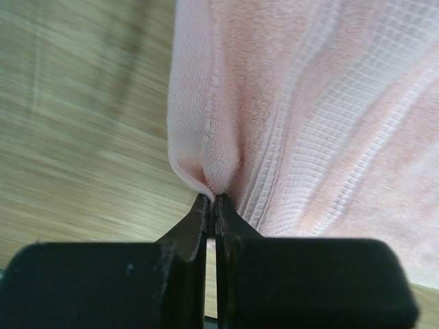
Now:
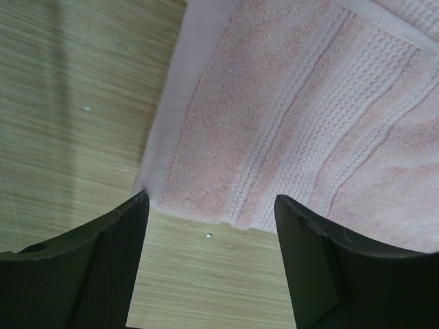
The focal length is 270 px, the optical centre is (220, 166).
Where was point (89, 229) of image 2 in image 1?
on the gripper
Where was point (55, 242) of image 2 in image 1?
on the gripper
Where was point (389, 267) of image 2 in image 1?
on the gripper
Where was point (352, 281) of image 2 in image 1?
on the gripper
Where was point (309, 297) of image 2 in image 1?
on the gripper
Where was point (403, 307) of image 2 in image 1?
on the gripper
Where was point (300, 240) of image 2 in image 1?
on the gripper
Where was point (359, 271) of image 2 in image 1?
on the gripper
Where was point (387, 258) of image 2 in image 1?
on the gripper
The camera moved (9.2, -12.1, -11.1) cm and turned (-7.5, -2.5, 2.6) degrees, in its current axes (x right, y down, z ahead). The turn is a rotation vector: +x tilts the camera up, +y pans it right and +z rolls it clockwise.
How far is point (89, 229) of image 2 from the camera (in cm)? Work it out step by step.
Same point in image 1: it moves with the camera, so can't triangulate
Depth: about 9.2 cm
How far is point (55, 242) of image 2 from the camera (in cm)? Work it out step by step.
Same point in image 1: it moves with the camera, so can't triangulate
Depth: about 8.0 cm
